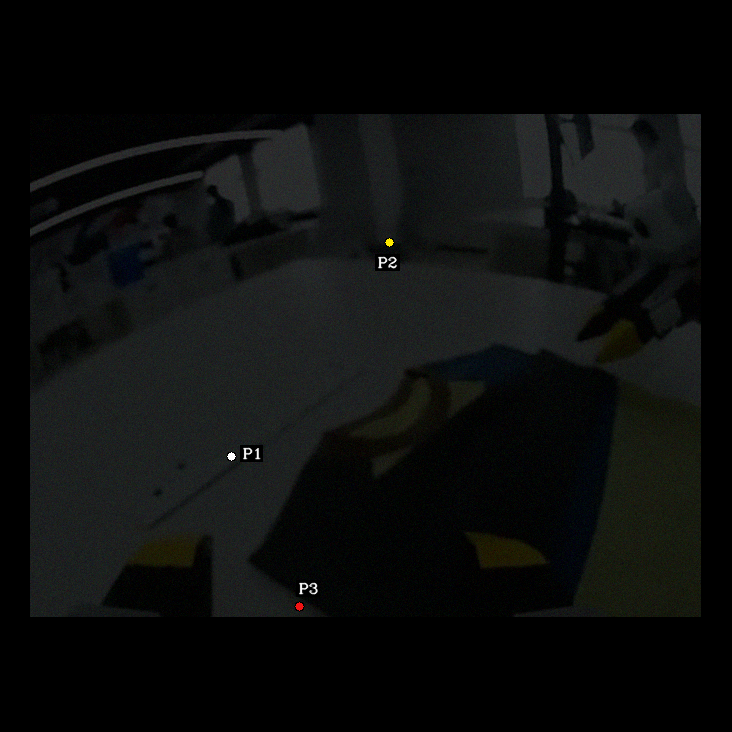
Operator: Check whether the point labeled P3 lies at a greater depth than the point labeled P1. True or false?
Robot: False.
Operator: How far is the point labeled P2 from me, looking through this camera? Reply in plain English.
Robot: I'd estimate 3.66 m.
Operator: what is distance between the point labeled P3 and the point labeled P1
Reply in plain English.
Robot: Approximately 0.15 m.
